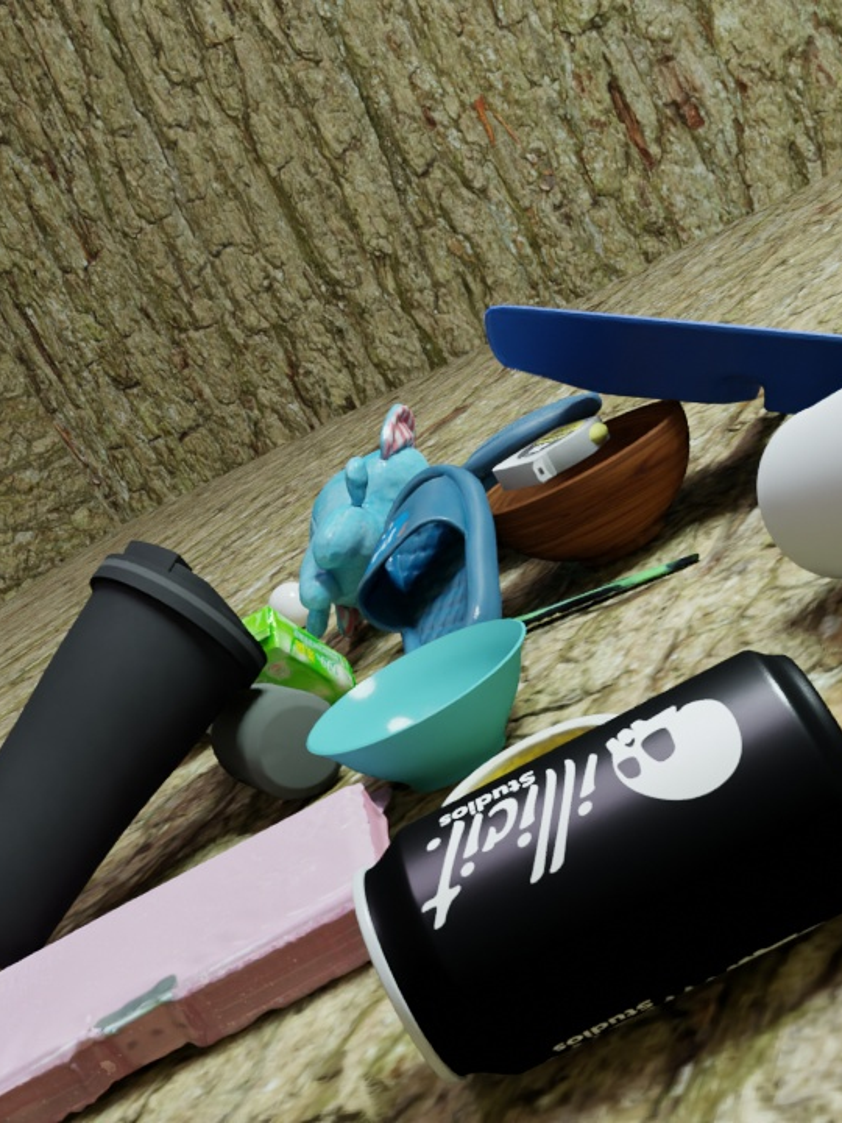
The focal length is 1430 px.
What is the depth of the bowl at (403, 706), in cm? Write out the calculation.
Edge pixels: (312, 753), (522, 623)
Actual size ≈ 12.2 cm
Size in pixels = √((522 − 312)² + (753 − 623)²) = 247 px
Distance from the camera = focal length × actual size / size in pixels = 1430 × 12.2 / 247 = 70.6 cm
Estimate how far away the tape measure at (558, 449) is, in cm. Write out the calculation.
Edge pixels: (497, 484), (608, 429)
Actual size ≈ 7.7 cm
Size in pixels = √((608 − 497)² + (484 − 429)²) = 124 px
Distance from the camera = focal length × actual size / size in pixels = 1430 × 7.7 / 124 = 88.8 cm
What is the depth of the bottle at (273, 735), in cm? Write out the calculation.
Edge pixels: (220, 764), (338, 764)
Actual size ≈ 6.7 cm
Size in pixels = 338 − 220 = 118 px
Distance from the camera = focal length × actual size / size in pixels = 1430 × 6.7 / 118 = 81.2 cm
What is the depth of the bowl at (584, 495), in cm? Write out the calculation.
Edge pixels: (498, 542), (688, 429)
Actual size ≈ 14.1 cm
Size in pixels = √((688 − 498)² + (542 − 429)²) = 221 px
Distance from the camera = focal length × actual size / size in pixels = 1430 × 14.1 / 221 = 91.2 cm
